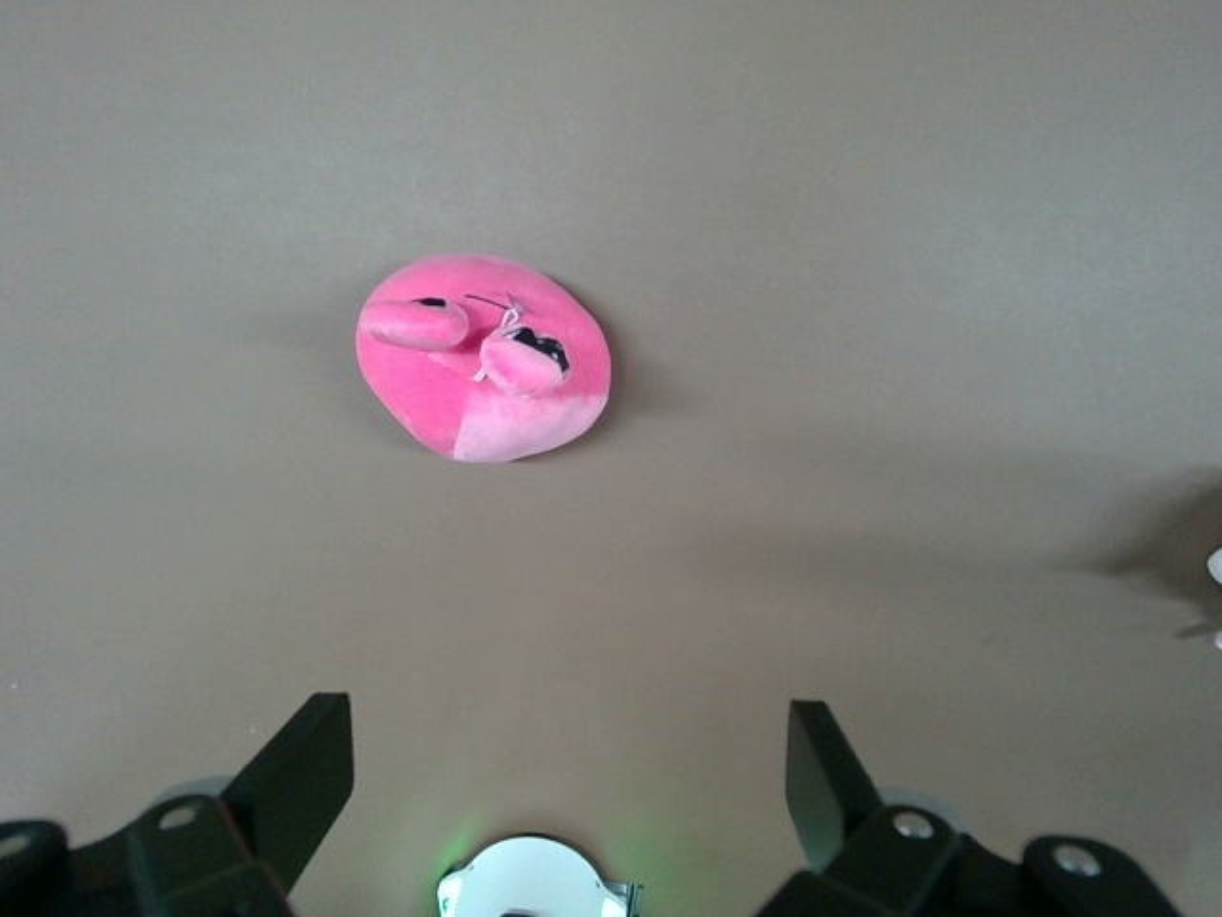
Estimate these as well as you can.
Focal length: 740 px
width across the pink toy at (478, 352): 6.6 inches
